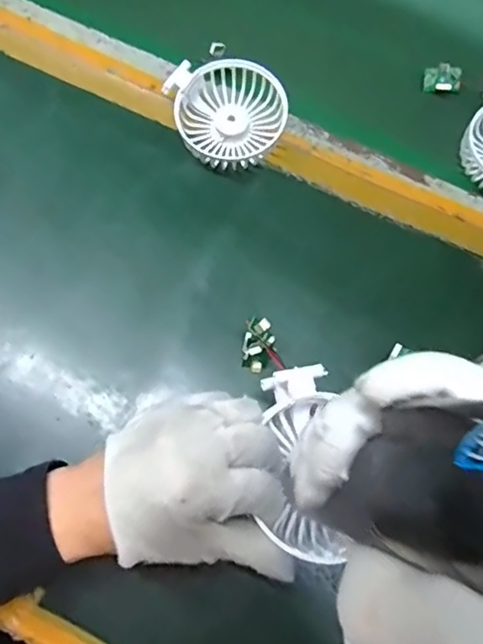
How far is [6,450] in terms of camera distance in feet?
1.289

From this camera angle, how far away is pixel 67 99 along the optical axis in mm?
474

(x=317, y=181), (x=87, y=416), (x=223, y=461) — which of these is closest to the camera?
(x=223, y=461)

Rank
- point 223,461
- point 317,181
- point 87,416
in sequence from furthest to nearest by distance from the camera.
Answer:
point 317,181, point 87,416, point 223,461

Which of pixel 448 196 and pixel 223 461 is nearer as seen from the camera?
pixel 223 461

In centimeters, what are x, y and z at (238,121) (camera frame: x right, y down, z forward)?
(-0.3, -16.6, 45.1)

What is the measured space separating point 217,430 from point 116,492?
0.060 m

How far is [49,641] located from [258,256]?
11.46 inches

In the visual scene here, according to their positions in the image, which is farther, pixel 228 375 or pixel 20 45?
pixel 20 45

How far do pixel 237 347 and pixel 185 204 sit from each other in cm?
12.5

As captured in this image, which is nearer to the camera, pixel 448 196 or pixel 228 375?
pixel 228 375

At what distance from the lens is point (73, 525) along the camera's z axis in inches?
12.40

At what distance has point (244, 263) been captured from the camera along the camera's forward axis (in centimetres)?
43.5

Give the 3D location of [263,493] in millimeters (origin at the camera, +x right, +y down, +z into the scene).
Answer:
(11, 87, 299)

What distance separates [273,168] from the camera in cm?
45.3

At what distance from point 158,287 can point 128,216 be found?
0.211 feet

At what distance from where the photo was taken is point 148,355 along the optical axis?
0.416 metres

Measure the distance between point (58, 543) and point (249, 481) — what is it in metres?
0.111

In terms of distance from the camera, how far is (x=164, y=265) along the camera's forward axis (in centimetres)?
43.3

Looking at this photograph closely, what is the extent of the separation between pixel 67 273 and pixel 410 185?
286 millimetres

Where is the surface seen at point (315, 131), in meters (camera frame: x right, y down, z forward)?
(0.063, -0.165, 0.473)

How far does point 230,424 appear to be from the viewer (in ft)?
1.009

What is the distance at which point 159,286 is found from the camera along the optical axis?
1.409ft
